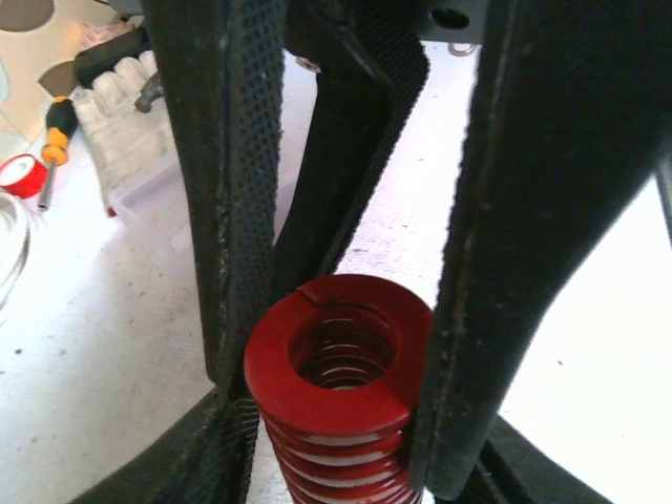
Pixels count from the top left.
Query: I need to know: is the surface at (203, 470) over 4.5 centimetres from the camera?
Result: yep
Query: Could you estimate how far the surface at (636, 480) is from the camera (cm)?
Result: 23.0 centimetres
Query: Quick one: depth of the surface at (324, 418) (cm)?
Result: 6.5 centimetres
Query: Find the distance between the surface at (406, 188) and the surface at (300, 355). Measure in cm.
Result: 31.1 centimetres
Query: Which one is less deep in the scene, the surface at (406, 188) or the surface at (383, 361)?
Result: the surface at (383, 361)
Query: In the actual world, the surface at (636, 480) is how far from the surface at (203, 470) (cm)?
Result: 26.6 centimetres
Query: Not the pixel distance, the real one: how far is the surface at (320, 375) from the surface at (383, 361) (cm)?
Result: 1.5 centimetres
